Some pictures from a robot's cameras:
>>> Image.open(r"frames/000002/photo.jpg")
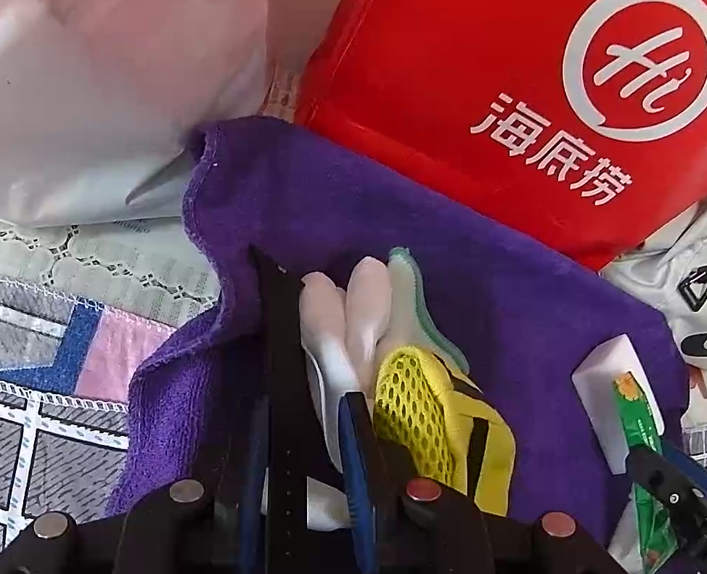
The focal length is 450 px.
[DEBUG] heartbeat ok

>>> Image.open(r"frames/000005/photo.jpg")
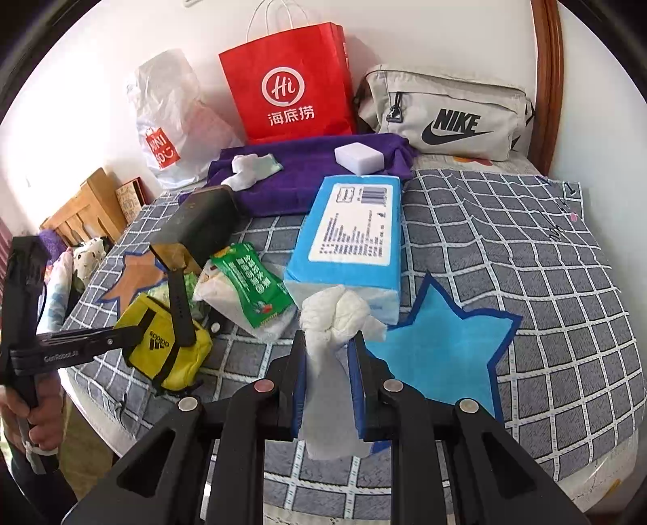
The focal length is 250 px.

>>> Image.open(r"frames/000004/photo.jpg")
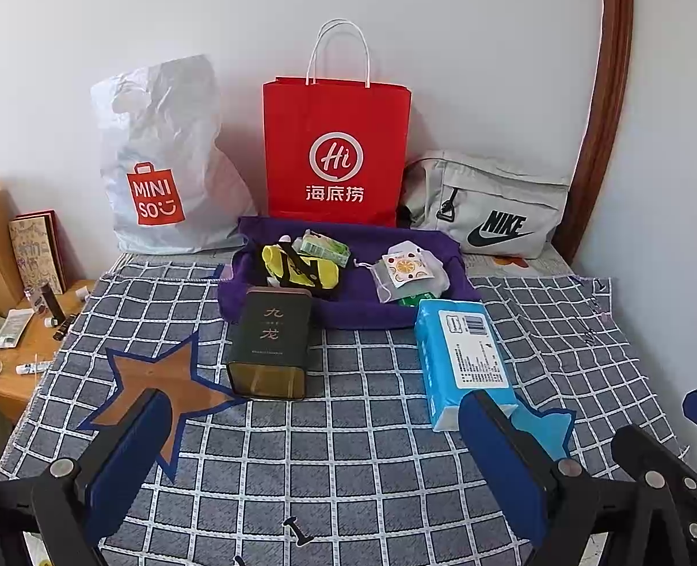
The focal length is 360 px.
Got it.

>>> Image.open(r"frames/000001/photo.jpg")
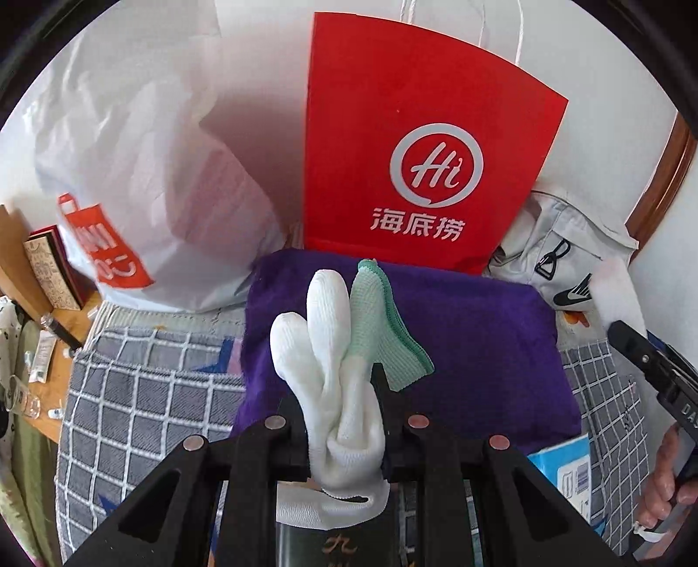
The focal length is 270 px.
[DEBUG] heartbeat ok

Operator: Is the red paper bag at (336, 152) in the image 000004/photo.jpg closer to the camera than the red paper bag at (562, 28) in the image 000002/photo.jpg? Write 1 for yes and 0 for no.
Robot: 0
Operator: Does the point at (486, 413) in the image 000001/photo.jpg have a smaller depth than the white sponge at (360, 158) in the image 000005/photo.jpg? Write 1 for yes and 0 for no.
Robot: 1
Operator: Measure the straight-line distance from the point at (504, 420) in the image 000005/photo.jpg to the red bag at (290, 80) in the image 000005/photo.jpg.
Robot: 56.5 cm.
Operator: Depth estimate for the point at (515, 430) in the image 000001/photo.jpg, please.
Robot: 22.2 cm.
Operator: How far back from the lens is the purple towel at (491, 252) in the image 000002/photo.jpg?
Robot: 23.7 cm.
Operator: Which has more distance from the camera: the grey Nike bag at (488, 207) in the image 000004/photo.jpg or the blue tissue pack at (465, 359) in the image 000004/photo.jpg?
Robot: The grey Nike bag.
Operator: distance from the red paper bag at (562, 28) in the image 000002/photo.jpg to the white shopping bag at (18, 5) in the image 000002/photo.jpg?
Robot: 17.3 cm.
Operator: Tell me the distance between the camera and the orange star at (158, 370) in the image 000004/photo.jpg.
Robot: 37.1 cm.
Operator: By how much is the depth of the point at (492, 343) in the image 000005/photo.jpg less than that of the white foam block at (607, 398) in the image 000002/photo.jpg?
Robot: 7.3 cm.
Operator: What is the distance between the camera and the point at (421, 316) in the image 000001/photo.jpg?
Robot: 29.0 cm.
